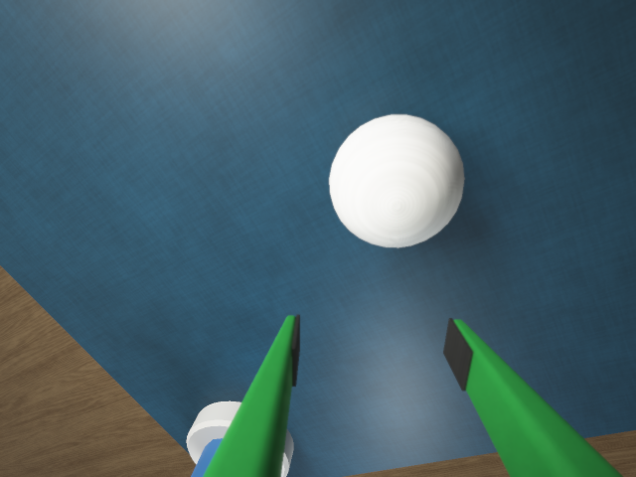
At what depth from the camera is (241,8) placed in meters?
0.154

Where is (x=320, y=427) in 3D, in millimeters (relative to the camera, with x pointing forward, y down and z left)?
(275, 154, -2)

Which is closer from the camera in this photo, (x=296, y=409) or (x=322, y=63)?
(x=322, y=63)

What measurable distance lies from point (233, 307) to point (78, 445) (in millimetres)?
2657

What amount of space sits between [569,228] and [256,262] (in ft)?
0.570

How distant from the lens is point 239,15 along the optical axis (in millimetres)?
155

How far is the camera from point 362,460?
28.5cm

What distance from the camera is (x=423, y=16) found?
0.144 metres

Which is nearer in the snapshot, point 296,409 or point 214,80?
point 214,80

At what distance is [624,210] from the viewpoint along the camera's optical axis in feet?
0.538

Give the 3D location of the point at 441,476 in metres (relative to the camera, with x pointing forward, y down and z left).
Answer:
(1.632, 1.152, -0.599)

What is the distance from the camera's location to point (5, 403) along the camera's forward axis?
202.4 cm

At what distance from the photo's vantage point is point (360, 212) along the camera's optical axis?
13.1 centimetres

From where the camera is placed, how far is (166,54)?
0.551 feet

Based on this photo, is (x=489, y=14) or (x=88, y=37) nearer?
(x=489, y=14)

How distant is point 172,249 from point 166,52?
11.5cm

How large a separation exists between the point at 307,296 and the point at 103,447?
2565 millimetres
